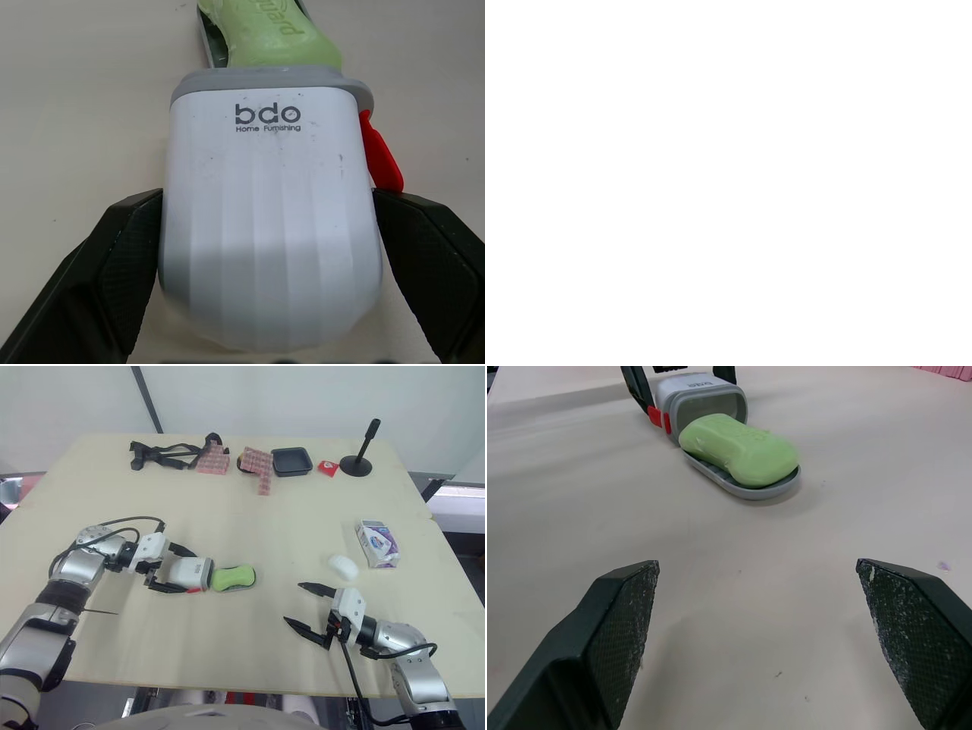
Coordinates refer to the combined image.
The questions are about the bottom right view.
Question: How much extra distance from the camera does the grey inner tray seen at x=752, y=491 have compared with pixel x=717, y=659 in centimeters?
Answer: 7.2 cm

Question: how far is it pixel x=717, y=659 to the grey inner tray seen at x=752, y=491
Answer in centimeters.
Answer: 10.7 cm

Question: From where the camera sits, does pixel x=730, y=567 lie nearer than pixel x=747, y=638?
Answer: no

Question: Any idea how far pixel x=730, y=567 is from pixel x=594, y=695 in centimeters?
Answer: 9.1 cm

